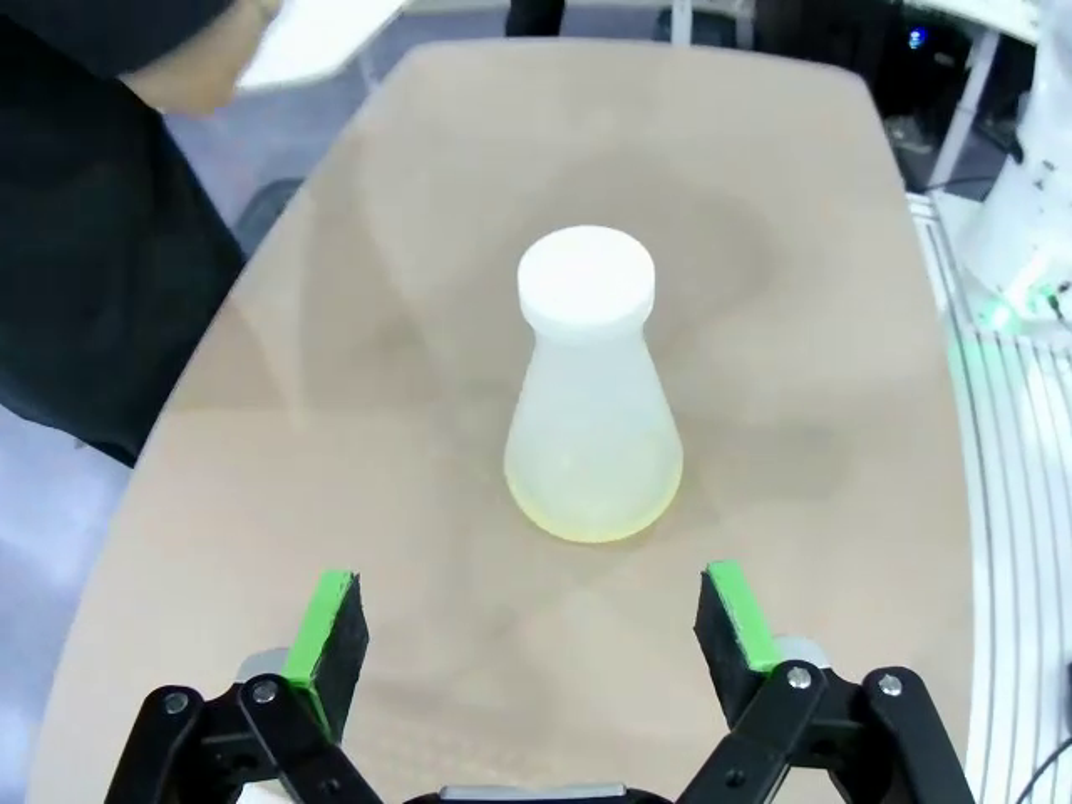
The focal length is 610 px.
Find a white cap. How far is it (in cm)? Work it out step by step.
Position in the image: (587, 277)
Opposite edges: (520, 287), (653, 273)
Span in the image = √((653 − 520)² + (287 − 273)²) = 134 px
Physical span ≈ 4.9 cm
Distance = focal length × physical span / span in the image = 610 × 4.9 / 134 = 22.3 cm
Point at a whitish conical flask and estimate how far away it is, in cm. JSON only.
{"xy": [593, 444], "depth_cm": 26.9}
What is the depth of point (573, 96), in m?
0.602
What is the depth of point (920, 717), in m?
0.078
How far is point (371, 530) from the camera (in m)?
0.357
